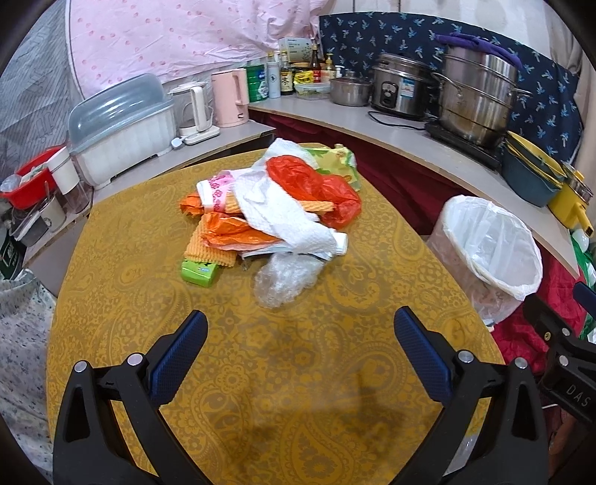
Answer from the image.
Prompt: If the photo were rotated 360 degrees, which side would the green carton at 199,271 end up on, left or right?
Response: Left

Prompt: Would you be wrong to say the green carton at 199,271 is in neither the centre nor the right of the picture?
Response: No

